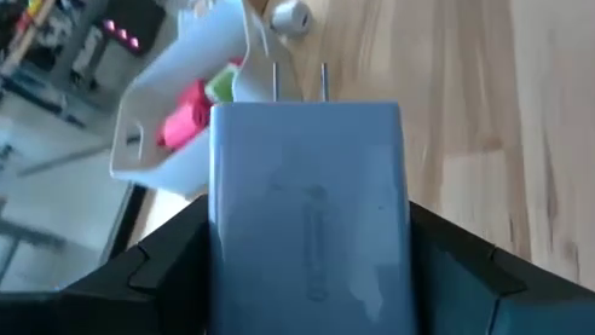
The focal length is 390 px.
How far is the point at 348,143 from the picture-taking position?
0.088m

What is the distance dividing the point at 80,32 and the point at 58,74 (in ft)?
1.292

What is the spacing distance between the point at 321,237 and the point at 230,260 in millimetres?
20

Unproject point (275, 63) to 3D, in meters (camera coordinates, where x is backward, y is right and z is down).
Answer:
(-0.365, -0.022, -0.098)

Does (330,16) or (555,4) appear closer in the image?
(555,4)

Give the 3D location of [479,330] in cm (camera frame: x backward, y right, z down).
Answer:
(-6.9, 3.0, 2.7)

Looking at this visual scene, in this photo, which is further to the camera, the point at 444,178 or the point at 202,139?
the point at 202,139

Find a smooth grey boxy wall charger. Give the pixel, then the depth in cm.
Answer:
(307, 226), 8.4 cm

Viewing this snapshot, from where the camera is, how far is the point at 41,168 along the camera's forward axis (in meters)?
3.735

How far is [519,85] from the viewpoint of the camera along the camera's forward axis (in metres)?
0.247

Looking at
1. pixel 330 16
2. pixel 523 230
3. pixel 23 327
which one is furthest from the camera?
pixel 330 16

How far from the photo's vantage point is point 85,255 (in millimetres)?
2319

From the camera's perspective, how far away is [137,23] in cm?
315.6

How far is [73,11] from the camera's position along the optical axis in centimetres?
302.4

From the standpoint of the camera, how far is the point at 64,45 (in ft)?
9.727

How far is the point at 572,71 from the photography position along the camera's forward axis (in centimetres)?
23.1

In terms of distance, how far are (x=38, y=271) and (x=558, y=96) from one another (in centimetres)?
323.3

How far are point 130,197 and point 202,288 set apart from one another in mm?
437

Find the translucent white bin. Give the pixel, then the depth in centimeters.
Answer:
[161,85], 46.6 centimeters
